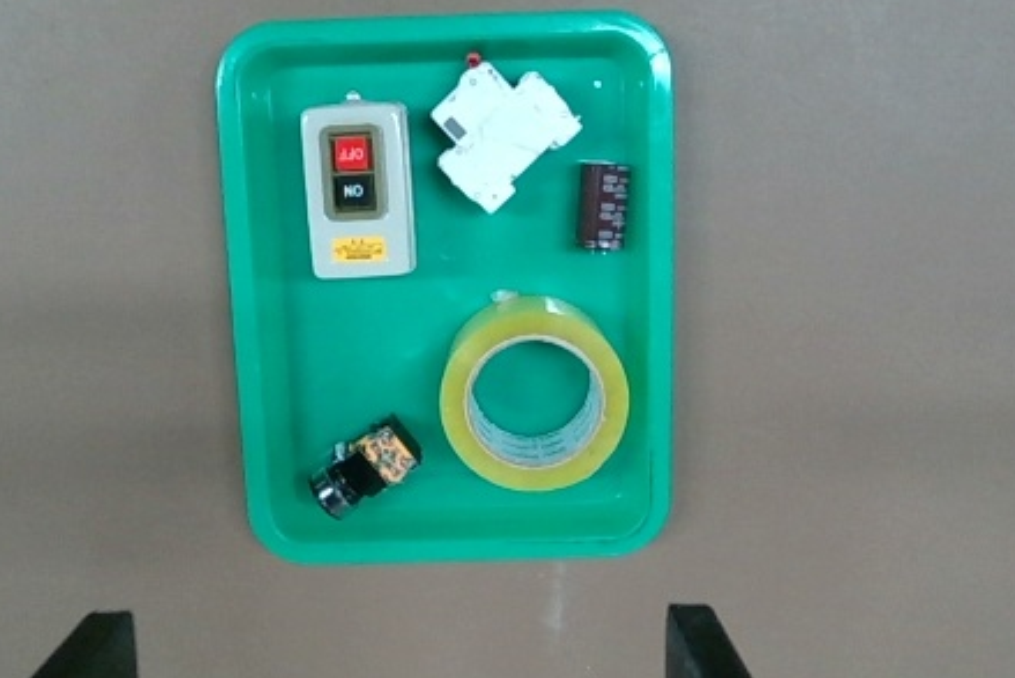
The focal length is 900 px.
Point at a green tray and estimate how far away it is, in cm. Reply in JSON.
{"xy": [283, 392], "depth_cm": 56.5}
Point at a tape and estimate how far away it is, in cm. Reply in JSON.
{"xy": [535, 399], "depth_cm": 57.4}
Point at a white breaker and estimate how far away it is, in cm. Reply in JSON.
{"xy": [495, 135], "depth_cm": 51.2}
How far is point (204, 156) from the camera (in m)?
0.549
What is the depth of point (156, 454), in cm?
58.3
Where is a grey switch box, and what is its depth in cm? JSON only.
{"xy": [359, 190], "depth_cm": 50.1}
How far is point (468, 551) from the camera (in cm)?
57.0
